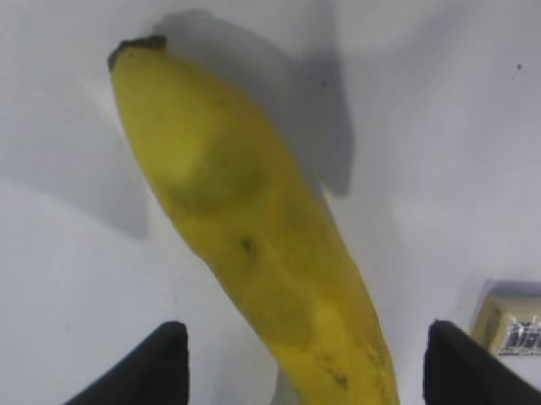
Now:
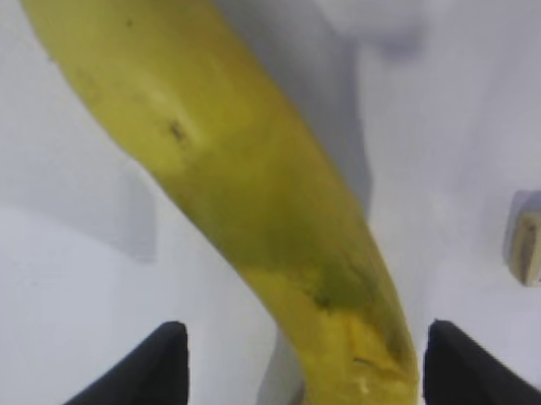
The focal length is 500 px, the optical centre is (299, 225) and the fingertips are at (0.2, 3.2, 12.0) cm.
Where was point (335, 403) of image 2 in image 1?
out of view
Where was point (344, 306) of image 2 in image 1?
[357, 382]
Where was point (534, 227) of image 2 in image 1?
[499, 311]
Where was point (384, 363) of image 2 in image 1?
out of view
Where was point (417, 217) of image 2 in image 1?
[406, 295]
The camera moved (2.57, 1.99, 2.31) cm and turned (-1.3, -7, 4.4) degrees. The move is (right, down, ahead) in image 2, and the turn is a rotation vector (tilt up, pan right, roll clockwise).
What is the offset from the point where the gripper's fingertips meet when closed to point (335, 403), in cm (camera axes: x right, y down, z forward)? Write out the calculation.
Match in image 1: out of view, so can't triangulate
Depth by eye ≈ 12.8 cm
Right of the camera = (x - centre x) * depth / focal length = (335 - 299) * 12.8 / 500 = 0.9 cm
Down from the camera = (y - centre y) * depth / focal length = (403 - 225) * 12.8 / 500 = 4.6 cm
Offset = (right, down, depth) - fingertips = (0.9, 4.6, 12.8) - (0.2, 3.2, 12.0) = (0.7, 1.4, 0.8) cm
If I closed now, would that point be between the fingertips? maybe
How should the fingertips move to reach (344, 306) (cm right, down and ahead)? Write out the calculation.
Match in image 1: (357, 382)
Lens distortion: small
With the camera's turn undone = (357, 382) rotated by (1.3, 7, -4.4) degrees = (431, 366)
Disparity in x = 431 - 344 = 87 px
Pixels from centre = 431 - 299 = 132 px
Depth = (focal length * move right - pixels from centre * move ahead) / disparity = (500 * 2.57 - 132 * 2.31) / 87 = (1285 - 304.92) / 87 = 980.08 / 87 = 11.3 cm
Right of the camera = (x - centre x) * depth / focal length = (344 - 299) * 11.3 / 500 = 1.0 cm
Down from the camera = (y - centre y) * depth / focal length = (306 - 225) * 11.3 / 500 = 1.8 cm
Offset = (right, down, depth) - fingertips = (1.0, 1.8, 11.3) - (0.2, 3.2, 12.0) = (0.8, -1.4, -0.7) cm
If I closed now, would that point be between the fingertips? maybe
